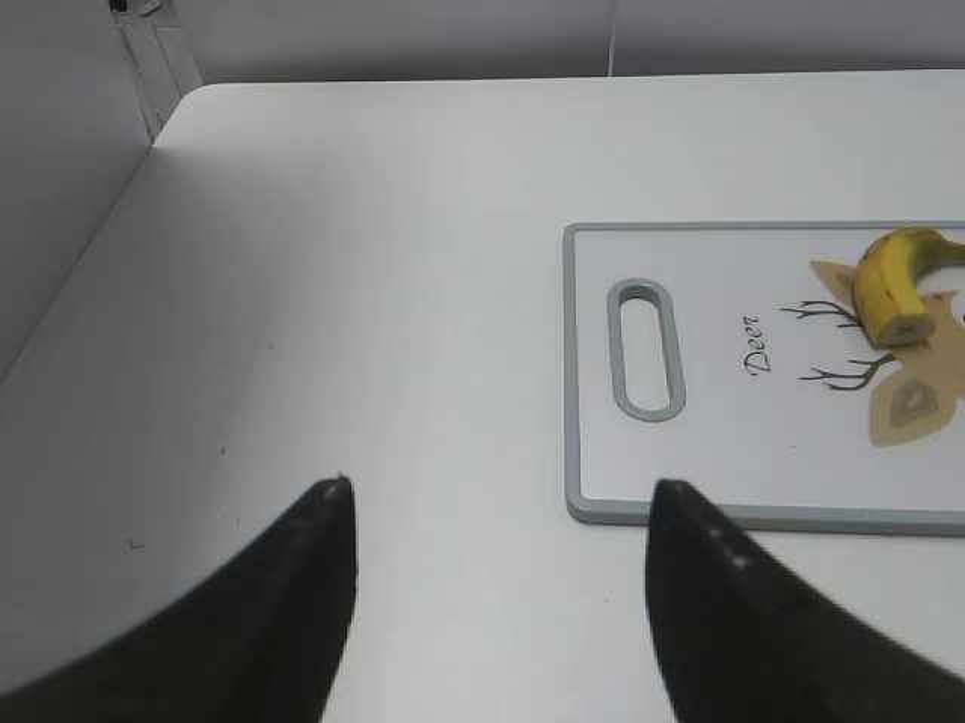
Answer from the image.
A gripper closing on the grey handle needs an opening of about 0.04 m.
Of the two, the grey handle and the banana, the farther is the grey handle.
